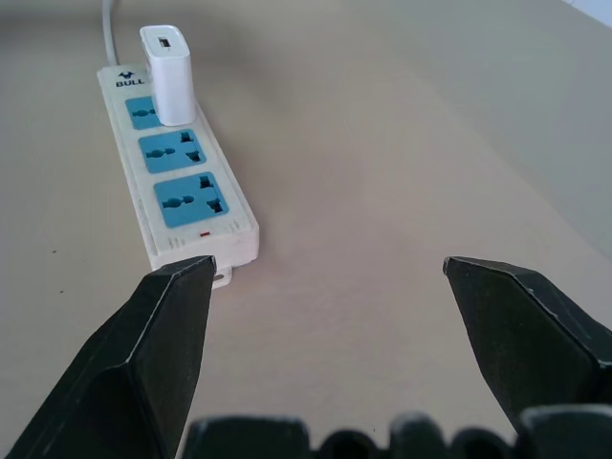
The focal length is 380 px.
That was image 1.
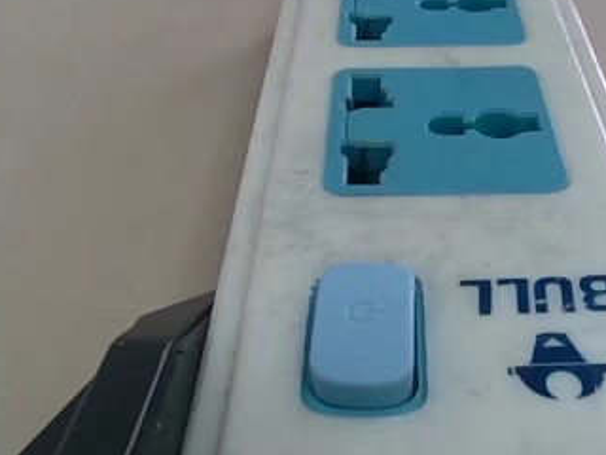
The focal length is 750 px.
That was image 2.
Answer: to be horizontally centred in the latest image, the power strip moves left.
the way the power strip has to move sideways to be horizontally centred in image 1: right.
